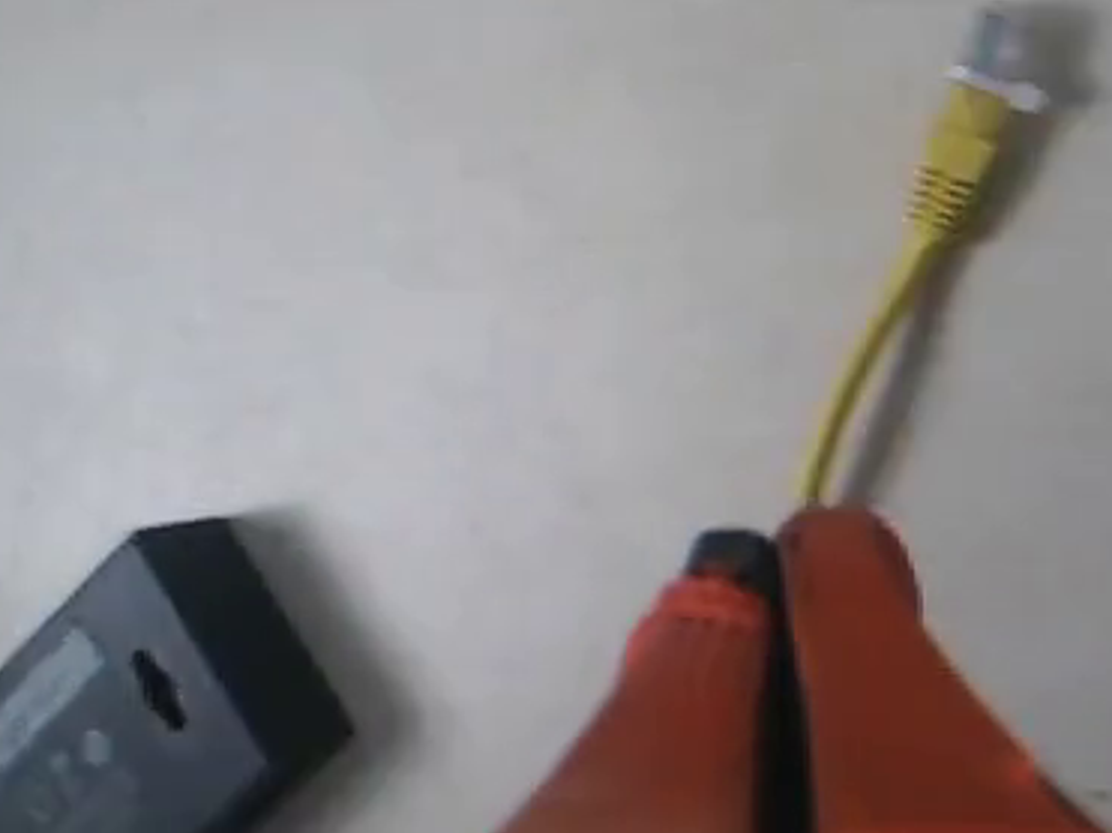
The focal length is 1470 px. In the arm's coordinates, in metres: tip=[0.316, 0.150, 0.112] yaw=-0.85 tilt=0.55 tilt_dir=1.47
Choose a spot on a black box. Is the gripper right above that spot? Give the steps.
Black box: pixel (160, 711)
Where the gripper would land: (1064, 483)
Offset right in the image ~ -0.164 m
Offset up in the image ~ -0.050 m
Image right, in the arm's axes = (cos(yaw), sin(yaw)) = (cos(-0.85), sin(-0.85)) = (0.660, -0.751)
Image up, in the arm's axes = (-sin(yaw), cos(yaw)) = (0.751, 0.660)
Move = offset right * image right + offset up * image up = -0.164 * (0.660, -0.751) + (-0.050) * (0.751, 0.660) = (-0.146, 0.090) m
Target = tip + move = (0.316, 0.150) + (-0.146, 0.090) = (0.170, 0.240) m
Length of the move = sqrt((-0.146)**2 + 0.090**2) = 0.172 m
Lined up (within 0.02 m)? 0.172 >= 0.02, so no
